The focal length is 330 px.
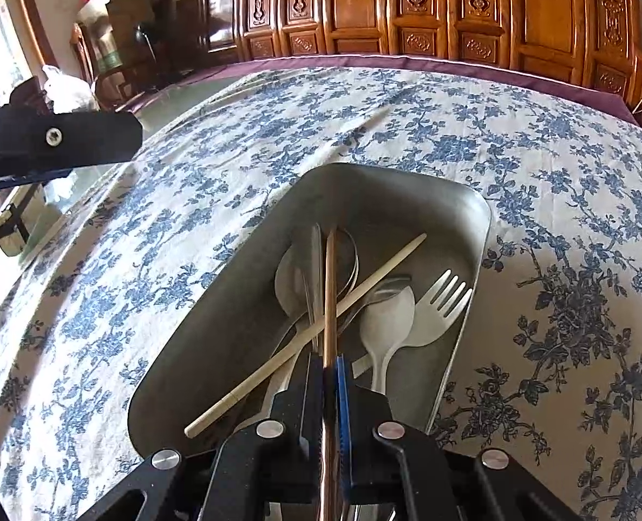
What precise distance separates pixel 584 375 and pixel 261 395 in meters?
0.191

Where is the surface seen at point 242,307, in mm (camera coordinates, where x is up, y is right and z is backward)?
(-26, -45, -186)

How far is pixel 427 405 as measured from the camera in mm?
153

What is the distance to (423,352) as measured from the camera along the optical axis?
0.173 m

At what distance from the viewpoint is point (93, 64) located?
1221 mm

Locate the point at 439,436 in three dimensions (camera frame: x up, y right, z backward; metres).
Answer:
(-0.087, 0.059, -0.141)

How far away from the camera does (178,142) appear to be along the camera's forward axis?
1.501ft

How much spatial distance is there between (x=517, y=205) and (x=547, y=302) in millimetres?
99

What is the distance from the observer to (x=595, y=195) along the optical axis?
9.37 inches

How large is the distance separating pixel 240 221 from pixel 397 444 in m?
0.244

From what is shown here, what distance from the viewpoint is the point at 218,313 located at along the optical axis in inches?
6.63

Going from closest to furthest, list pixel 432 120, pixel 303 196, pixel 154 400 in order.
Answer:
pixel 154 400
pixel 303 196
pixel 432 120

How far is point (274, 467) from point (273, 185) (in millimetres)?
275

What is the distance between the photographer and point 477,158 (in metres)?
0.295

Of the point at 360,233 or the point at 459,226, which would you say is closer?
the point at 459,226

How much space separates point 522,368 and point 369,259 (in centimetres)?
12.2

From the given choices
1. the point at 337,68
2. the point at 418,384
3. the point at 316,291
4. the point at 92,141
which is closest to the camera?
the point at 92,141

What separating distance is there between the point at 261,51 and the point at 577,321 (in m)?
1.559

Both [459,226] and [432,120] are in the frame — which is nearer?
[459,226]

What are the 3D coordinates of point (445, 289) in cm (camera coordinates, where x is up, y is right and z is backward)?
(-1.6, 7.0, -17.8)

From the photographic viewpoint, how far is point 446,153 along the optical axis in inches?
12.16

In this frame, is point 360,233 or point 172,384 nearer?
point 172,384

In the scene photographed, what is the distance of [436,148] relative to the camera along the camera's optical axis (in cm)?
31.7
